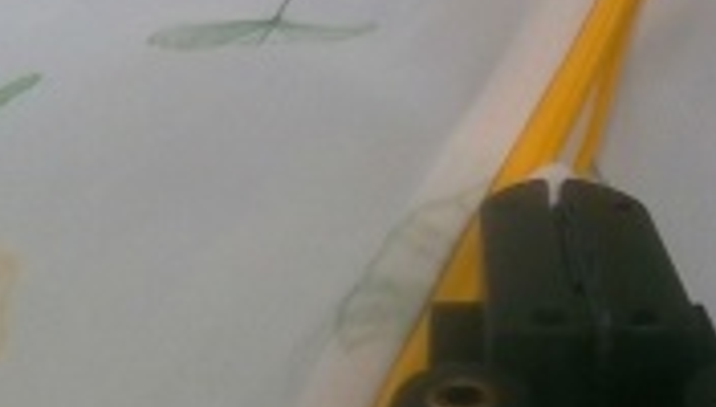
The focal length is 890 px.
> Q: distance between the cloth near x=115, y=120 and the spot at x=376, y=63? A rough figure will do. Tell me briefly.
About 70 millimetres, straight-line.
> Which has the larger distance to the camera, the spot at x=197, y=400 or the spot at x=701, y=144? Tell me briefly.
The spot at x=701, y=144 lies farther out.
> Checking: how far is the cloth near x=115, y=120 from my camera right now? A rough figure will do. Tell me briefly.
Its depth is about 230 millimetres.
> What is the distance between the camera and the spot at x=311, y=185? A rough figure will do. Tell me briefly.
Estimated at 218 millimetres.
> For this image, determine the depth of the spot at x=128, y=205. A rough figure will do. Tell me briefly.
Approximately 213 millimetres.
